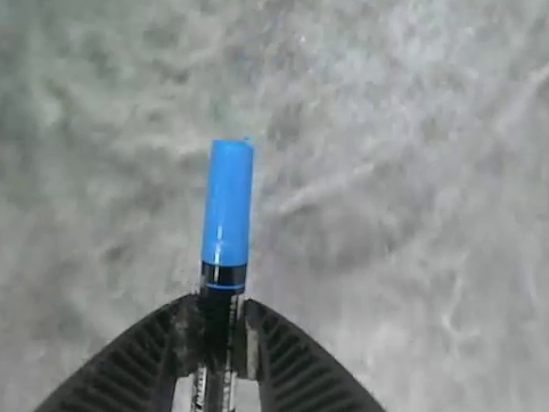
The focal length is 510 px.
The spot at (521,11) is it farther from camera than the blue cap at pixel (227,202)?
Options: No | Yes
Yes
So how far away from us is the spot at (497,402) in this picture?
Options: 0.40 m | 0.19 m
0.19 m
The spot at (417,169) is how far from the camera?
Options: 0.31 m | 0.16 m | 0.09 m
0.16 m
